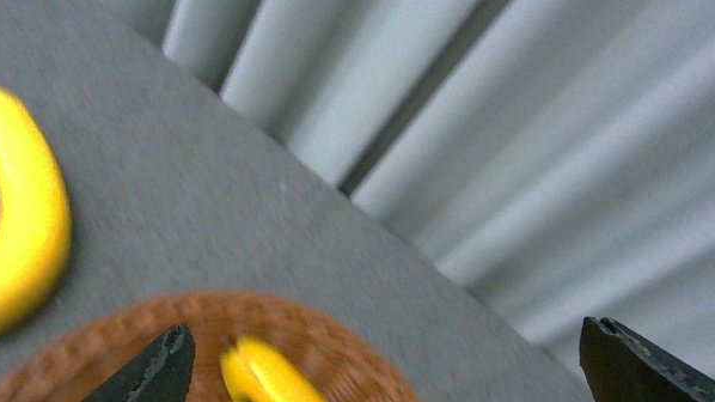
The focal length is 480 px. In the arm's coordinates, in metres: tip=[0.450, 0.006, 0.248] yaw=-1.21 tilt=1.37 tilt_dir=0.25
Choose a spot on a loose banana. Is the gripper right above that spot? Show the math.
Loose banana: pixel (16, 226)
Spot straight below the gripper: below the image
Gap right in the image: about -0.115 m
Gap up in the image: about 0.133 m
Image right, in the arm's axes = (cos(yaw), sin(yaw)) = (cos(-1.21), sin(-1.21)) = (0.353, -0.936)
Image up, in the arm's axes = (-sin(yaw), cos(yaw)) = (0.936, 0.353)
Move = gap right * image right + gap up * image up = -0.115 * (0.353, -0.936) + 0.133 * (0.936, 0.353) = (0.084, 0.155) m
Target = tip + move = (0.450, 0.006) + (0.084, 0.155) = (0.534, 0.161) m
Distance to move = sqrt(0.084^2 + 0.155^2) = 0.176 m
Lined up (within 0.02 m)? 0.176 >= 0.02, so no
